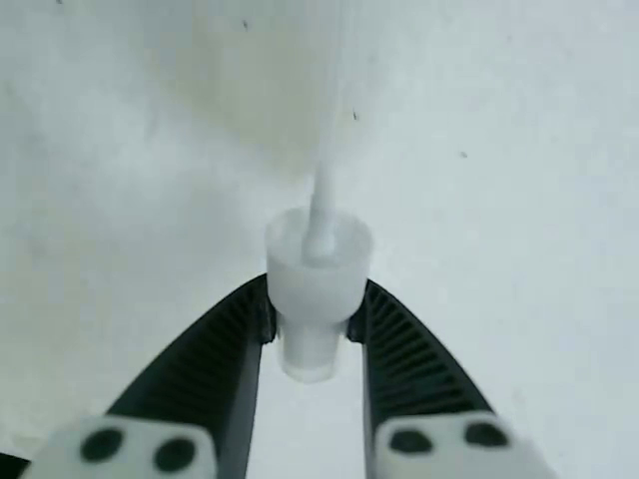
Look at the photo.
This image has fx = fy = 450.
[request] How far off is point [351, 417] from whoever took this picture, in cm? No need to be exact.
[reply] 22
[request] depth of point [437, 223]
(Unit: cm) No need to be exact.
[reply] 17
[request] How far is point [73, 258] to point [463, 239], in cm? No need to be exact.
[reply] 15
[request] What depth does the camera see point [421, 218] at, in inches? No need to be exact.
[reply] 7
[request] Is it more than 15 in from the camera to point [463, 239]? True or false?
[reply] false
